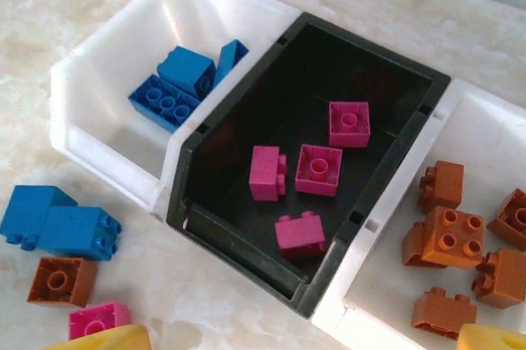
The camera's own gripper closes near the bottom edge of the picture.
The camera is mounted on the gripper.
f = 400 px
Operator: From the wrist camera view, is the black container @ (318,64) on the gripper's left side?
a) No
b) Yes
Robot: a
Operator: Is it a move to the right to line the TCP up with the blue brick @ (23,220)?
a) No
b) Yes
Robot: a
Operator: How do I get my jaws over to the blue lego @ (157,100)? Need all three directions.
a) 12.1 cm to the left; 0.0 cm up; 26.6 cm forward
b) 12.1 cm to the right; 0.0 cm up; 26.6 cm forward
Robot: a
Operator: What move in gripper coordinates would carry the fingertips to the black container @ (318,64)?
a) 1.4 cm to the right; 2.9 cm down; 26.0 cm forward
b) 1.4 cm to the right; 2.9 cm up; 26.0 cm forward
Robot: b
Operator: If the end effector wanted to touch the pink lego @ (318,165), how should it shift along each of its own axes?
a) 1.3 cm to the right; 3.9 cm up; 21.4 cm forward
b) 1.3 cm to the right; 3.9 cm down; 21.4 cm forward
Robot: b
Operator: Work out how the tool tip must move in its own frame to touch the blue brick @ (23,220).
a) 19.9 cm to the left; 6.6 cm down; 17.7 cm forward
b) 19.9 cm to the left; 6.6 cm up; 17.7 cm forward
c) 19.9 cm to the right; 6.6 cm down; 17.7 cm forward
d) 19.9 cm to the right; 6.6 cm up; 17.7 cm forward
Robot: a
